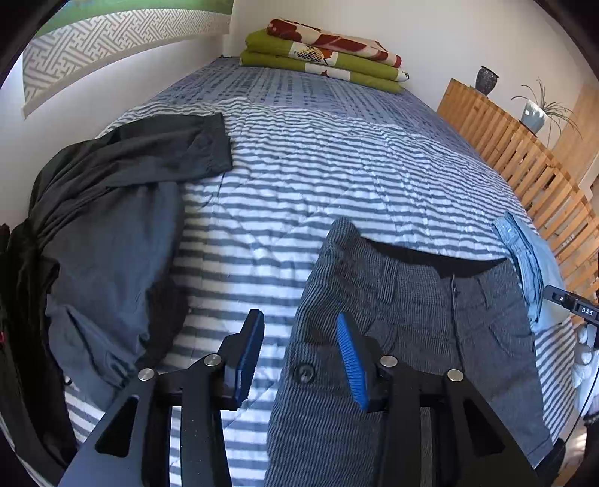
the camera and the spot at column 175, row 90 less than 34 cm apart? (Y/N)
N
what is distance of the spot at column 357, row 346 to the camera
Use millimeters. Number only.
81
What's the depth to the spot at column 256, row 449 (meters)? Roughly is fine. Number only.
0.12
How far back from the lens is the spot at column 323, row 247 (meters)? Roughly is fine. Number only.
0.21
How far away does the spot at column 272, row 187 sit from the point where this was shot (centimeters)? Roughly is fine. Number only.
26
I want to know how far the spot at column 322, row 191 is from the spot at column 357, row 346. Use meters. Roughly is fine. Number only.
0.22
